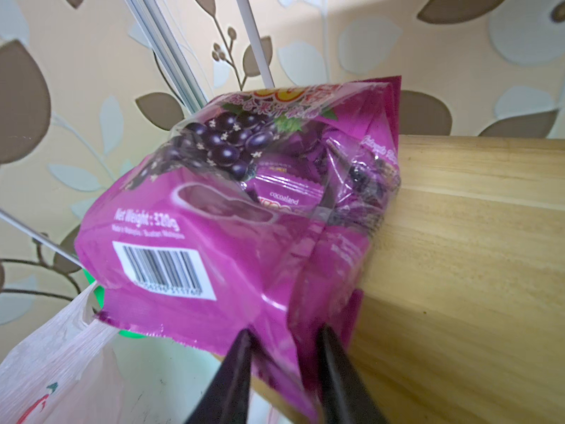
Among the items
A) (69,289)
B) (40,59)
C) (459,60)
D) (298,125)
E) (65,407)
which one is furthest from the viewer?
(69,289)

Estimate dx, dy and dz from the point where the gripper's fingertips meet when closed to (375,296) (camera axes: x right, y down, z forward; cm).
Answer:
(4.7, -0.8, 2.7)

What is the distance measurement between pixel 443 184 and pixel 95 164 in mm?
498

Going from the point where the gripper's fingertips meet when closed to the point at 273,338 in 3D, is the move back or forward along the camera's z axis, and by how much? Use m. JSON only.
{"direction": "back", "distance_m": 0.018}

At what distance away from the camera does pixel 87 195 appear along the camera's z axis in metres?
0.407

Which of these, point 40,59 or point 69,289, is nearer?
point 40,59

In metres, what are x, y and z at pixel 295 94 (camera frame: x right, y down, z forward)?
(0.008, -0.064, 0.136)

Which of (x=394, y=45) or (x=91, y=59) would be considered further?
(x=91, y=59)

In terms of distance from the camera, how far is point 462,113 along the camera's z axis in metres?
0.316

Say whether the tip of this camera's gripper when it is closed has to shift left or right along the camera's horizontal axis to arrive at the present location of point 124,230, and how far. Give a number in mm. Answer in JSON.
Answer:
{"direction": "left", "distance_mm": 64}

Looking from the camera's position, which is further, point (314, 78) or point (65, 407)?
point (314, 78)

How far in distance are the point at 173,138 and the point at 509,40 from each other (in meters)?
0.354

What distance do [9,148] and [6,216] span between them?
0.284ft

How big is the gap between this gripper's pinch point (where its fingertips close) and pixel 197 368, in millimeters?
261

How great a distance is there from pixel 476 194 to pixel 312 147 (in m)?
0.106

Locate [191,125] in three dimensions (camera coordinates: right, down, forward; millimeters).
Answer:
(-47, -43, 125)

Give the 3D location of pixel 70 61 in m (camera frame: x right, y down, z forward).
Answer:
(-0.323, -0.215, 0.362)

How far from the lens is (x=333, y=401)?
0.200 ft

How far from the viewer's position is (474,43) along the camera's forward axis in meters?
0.262

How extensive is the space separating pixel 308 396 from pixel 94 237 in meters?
0.108

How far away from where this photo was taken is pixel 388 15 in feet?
0.919

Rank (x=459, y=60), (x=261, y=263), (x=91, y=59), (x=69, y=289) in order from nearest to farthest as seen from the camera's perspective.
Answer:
(x=261, y=263) < (x=459, y=60) < (x=91, y=59) < (x=69, y=289)

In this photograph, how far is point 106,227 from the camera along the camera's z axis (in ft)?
0.337

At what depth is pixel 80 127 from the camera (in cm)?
38.4

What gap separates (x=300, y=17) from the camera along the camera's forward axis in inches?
12.85

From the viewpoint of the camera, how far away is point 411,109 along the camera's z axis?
342mm

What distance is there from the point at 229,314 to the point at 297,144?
7.5 cm
